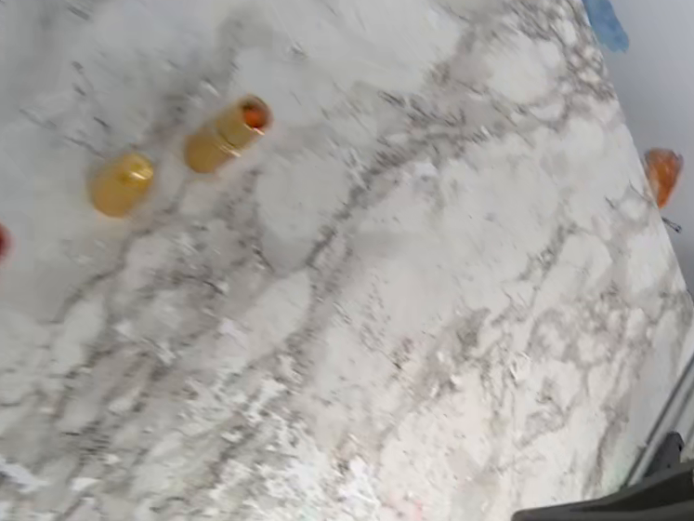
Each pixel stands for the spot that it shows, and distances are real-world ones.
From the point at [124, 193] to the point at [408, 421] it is 19.3 centimeters.
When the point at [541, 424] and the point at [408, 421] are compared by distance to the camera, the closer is the point at [408, 421].
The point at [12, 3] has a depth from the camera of 32.8 centimeters.
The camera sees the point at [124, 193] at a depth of 30.8 centimeters.
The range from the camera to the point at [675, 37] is 61.6 centimeters.
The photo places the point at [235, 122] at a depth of 30.9 centimeters.
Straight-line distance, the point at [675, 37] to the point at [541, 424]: 41.6 centimeters.
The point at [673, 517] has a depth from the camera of 13.1 centimeters.
